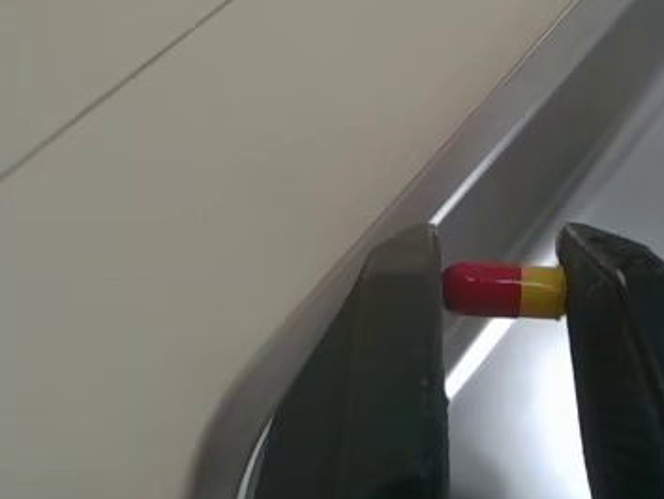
Q: What's the depth to point column 556, row 194? Answer in m.
A: 0.173 meters
Q: Quick one: depth of the pinched red-yellow capsule seen at column 505, row 289? Answer in m.
A: 0.094 meters
Q: If I'm looking through this camera, how far away is point column 526, row 286? Answer in m.
A: 0.093 meters
Q: Judging from the image, how far is point column 526, row 286 from point column 597, row 486? Answer in m.
A: 0.026 meters
